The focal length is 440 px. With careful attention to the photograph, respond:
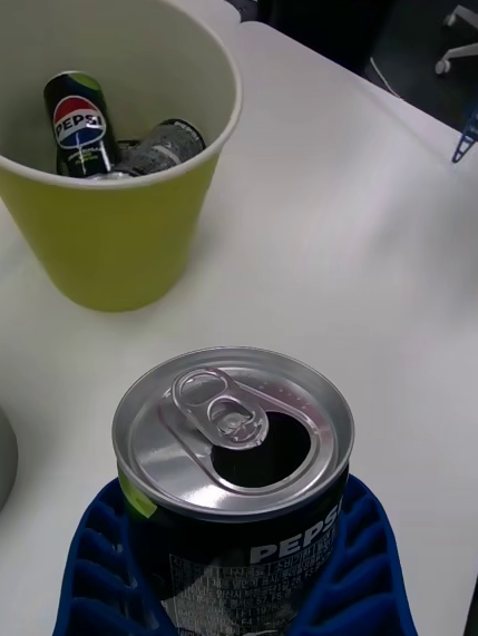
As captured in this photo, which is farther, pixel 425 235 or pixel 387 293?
pixel 425 235

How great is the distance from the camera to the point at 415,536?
0.433 metres

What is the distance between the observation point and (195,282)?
0.508 m

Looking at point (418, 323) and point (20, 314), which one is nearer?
point (20, 314)

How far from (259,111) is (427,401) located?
46.4 centimetres

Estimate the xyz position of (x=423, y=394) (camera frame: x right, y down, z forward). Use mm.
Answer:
(213, 89, 501)

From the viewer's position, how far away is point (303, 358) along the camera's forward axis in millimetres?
492

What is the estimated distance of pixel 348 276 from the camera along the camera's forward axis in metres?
0.551

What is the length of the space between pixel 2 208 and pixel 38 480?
0.306m

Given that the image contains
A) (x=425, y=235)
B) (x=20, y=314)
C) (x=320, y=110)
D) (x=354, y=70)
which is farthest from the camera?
(x=354, y=70)

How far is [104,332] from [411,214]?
445 millimetres

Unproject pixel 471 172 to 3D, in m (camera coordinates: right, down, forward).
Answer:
(0.359, -0.225, 0.680)

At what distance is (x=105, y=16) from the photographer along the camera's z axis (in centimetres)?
36.3

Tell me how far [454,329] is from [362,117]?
36.2 cm

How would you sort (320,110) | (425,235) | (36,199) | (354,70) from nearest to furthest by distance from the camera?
(36,199) < (425,235) < (320,110) < (354,70)

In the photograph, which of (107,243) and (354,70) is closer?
(107,243)

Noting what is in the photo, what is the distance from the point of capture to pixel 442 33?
2.494 meters

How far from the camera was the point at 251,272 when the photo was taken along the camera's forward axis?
527 millimetres

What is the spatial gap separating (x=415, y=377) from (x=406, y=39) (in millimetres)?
2592

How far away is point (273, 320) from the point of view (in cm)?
50.5

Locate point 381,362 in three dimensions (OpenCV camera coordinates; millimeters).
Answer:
(166, 52, 509)

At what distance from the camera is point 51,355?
0.440 m

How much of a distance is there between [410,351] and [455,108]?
2210 millimetres
